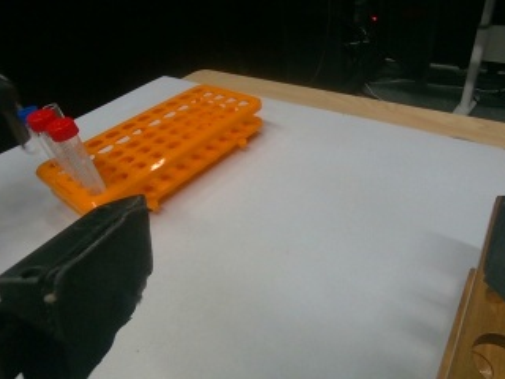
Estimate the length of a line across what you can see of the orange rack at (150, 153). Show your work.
Physical span ≈ 23.6 cm
Edges: (67, 203), (260, 104)
Span in pixels = sqrt((260 - 67)^2 + (203 - 104)^2) = 217 px
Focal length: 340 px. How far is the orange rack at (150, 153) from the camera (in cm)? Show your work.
Distance = focal length * physical span / span in pixels = 340 * 23.6 / 217 = 37.0 cm
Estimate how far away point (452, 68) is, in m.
2.03
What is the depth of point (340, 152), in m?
0.41
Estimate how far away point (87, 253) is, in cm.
6.3
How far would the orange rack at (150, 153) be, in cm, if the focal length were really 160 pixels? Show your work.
Distance = focal length * physical span / span in pixels = 160 * 23.6 / 217 = 17.4 cm
